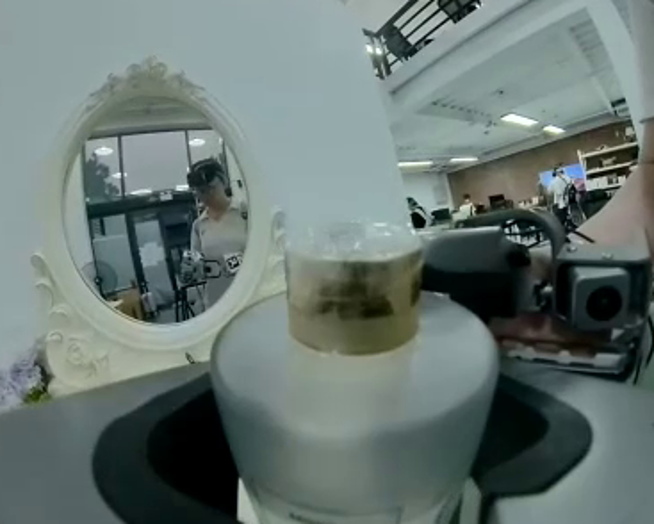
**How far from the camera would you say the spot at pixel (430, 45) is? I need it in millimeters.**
Roughly 2227 mm from the viewpoint.

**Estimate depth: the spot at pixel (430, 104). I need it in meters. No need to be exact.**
Looks like 2.93 m.

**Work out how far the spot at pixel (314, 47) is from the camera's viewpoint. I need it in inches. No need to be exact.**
That's 30 in.

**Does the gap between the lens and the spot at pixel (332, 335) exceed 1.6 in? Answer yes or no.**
Yes.

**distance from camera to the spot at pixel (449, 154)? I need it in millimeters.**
4602 mm.

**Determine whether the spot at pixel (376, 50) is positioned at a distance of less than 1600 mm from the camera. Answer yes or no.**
No.

